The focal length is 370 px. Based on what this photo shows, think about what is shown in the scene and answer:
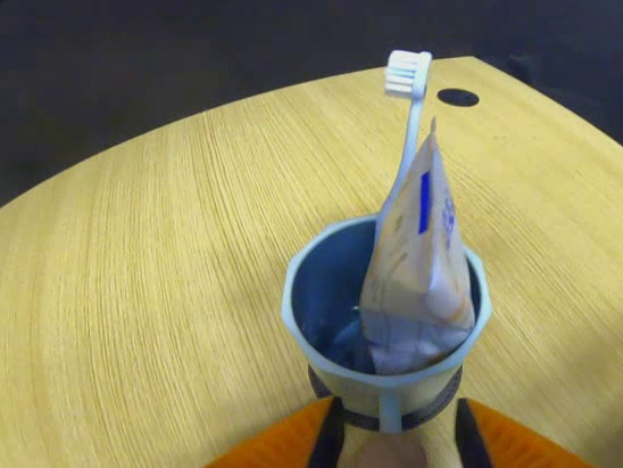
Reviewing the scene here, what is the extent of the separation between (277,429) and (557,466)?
97mm

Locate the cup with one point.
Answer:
(325, 305)

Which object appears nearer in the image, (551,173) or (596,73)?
(551,173)

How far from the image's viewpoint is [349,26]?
1.140 feet

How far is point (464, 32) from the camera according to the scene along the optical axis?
14.94 inches

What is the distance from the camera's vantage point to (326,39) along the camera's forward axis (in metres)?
0.35

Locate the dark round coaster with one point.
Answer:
(438, 403)

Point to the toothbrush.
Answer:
(421, 80)

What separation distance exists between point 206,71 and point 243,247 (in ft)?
0.75

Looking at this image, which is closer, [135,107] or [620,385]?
[620,385]

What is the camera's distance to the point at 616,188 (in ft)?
0.83

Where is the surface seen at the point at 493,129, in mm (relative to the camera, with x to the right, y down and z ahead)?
(182, -127, 327)

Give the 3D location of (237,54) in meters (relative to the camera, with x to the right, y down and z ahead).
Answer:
(-0.091, -0.214, 0.341)

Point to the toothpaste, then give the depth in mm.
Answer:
(416,271), 101 mm

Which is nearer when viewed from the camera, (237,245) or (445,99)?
(237,245)

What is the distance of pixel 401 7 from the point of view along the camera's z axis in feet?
1.10

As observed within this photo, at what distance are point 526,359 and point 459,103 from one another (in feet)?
1.06

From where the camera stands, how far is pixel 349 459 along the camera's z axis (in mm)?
159

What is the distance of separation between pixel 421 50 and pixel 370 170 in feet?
0.77

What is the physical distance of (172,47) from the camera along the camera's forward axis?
307 millimetres

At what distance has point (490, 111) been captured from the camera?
1.151 feet
